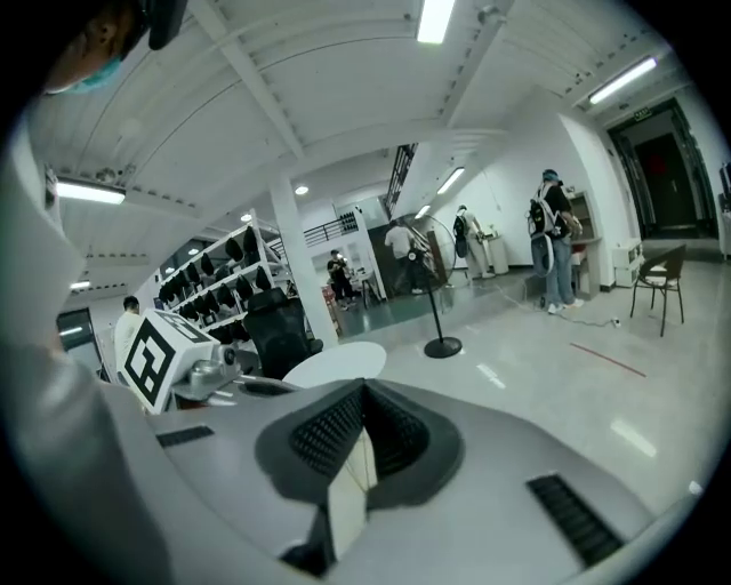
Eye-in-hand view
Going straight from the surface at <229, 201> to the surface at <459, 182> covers 479 centimetres.
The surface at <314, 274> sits 204 centimetres from the camera.
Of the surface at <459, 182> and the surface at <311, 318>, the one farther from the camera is the surface at <459, 182>.
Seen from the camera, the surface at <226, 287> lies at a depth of 147 centimetres.
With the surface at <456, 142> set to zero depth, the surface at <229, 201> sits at -38 centimetres.
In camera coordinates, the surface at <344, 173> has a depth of 585 centimetres.
